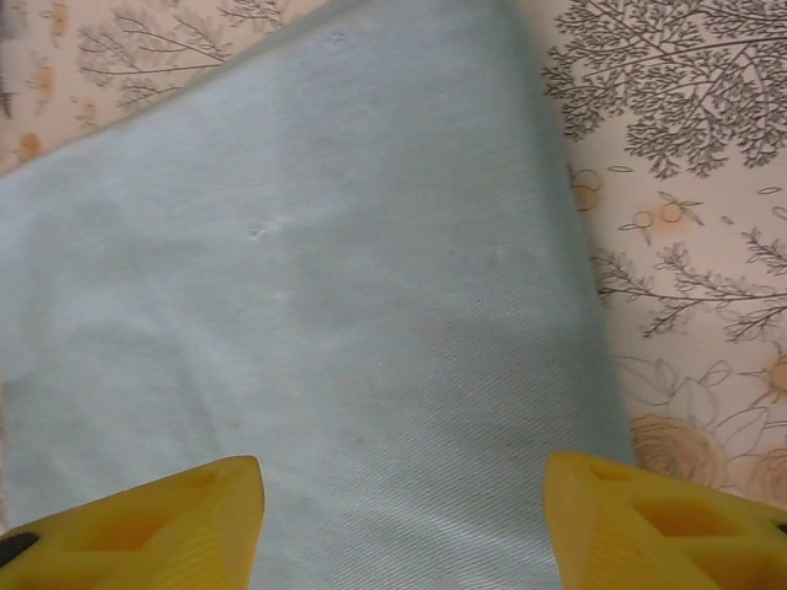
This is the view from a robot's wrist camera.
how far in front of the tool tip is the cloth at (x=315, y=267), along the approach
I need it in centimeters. I'd say 9.8 cm.
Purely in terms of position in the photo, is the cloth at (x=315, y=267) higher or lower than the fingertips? In the photo, the cloth at (x=315, y=267) appears higher than the fingertips.
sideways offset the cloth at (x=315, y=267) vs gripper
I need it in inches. That's 1.2 in to the left.
